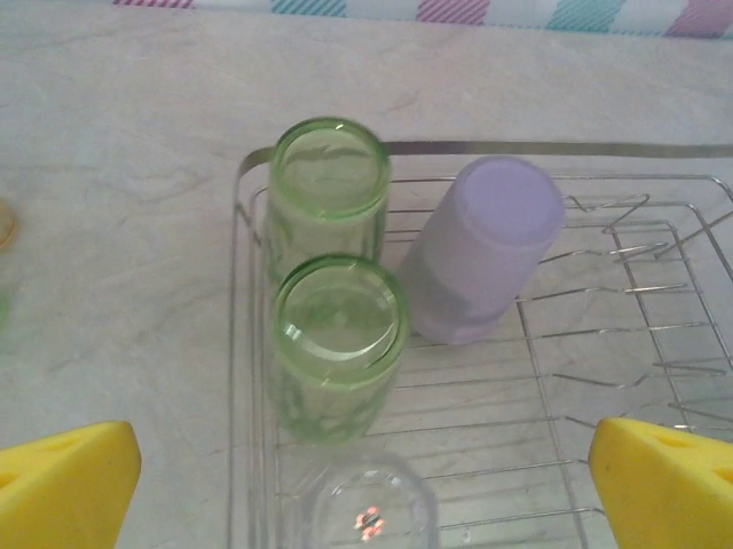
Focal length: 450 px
In the image, the dish rack seen at (612, 332) is, relative to the lilac tumbler, on the right.
toward the dish rack seen at (612, 332), the camera-relative depth direction for the lilac tumbler: farther
The vertical direction in the picture that takes the lilac tumbler to the dish rack seen at (612, 332) is down.
